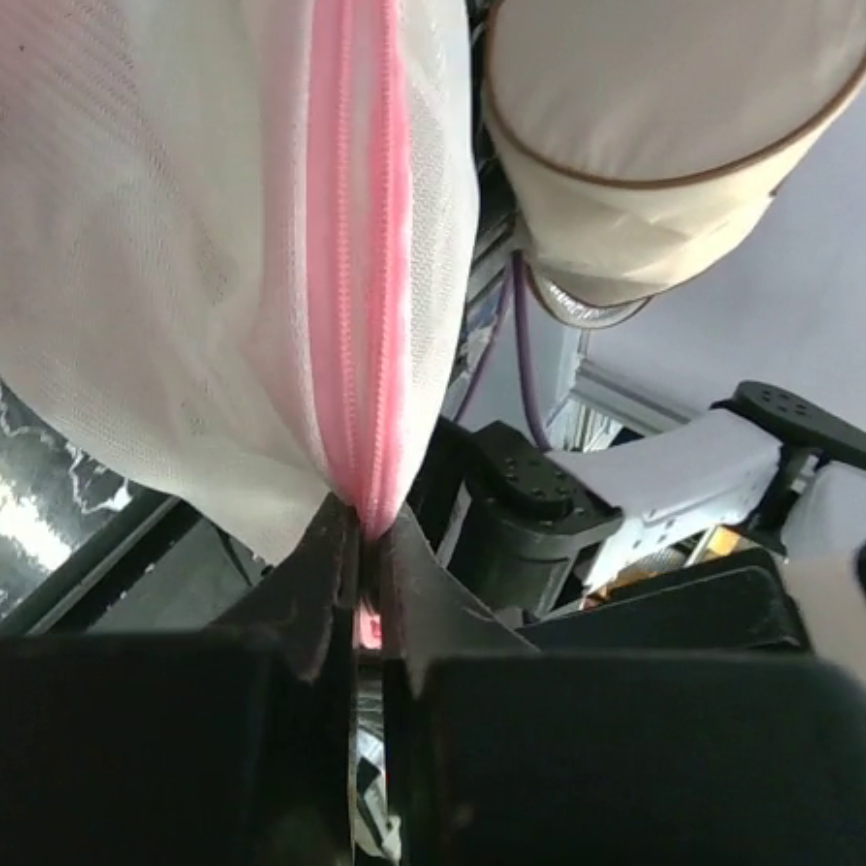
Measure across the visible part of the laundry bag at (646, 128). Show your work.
Real size ≈ 13.3 cm
Endpoints: (491, 128), (826, 128)
Apparent size = 826 - 491 = 335 px
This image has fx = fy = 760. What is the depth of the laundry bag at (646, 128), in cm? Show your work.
Depth = focal length * real size / apparent size = 760 * 13.3 / 335 = 30.2 cm
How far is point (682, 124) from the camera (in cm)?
29.5
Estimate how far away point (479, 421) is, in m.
0.58
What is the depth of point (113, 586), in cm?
32.6
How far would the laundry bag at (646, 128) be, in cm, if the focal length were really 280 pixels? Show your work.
Depth = focal length * real size / apparent size = 280 * 13.3 / 335 = 11.1 cm
